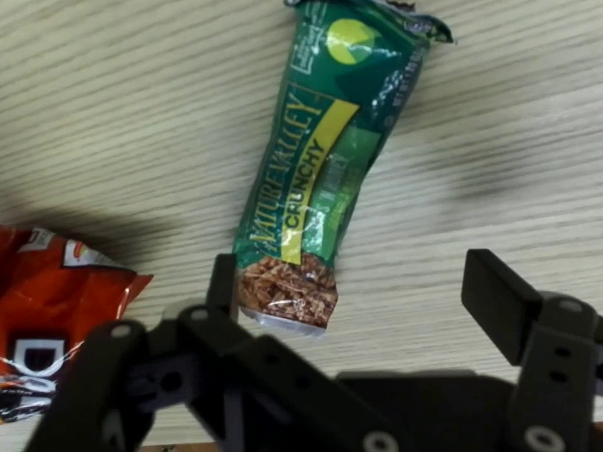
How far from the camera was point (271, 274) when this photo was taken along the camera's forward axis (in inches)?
6.88

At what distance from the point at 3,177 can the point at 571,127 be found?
23.8 centimetres

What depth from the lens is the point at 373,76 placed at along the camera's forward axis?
0.456ft

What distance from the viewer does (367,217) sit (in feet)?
0.641

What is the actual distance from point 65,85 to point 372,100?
0.411 ft

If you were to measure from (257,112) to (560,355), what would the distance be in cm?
12.8

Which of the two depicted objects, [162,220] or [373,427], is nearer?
[373,427]

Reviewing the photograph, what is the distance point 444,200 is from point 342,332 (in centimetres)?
8.4

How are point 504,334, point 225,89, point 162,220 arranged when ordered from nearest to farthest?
point 504,334, point 225,89, point 162,220

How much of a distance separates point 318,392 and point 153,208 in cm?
14.8

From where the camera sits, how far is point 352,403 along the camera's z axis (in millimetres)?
78

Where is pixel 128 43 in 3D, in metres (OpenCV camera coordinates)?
(-0.066, -0.070, 0.169)

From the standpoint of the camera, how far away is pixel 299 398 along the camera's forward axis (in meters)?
0.080

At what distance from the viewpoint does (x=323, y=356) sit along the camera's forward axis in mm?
239

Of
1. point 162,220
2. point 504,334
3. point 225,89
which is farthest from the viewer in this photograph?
point 162,220

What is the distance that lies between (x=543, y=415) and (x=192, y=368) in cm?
7.3

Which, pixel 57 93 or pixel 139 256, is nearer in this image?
pixel 57 93

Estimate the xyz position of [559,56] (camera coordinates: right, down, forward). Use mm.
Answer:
(84, -56, 157)

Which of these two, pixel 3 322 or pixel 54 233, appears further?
pixel 54 233

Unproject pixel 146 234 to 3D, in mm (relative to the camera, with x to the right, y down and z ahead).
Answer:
(-74, 4, 214)

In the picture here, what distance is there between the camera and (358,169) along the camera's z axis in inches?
6.20

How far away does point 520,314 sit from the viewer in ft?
0.417

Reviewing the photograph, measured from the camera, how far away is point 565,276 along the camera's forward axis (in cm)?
19.9
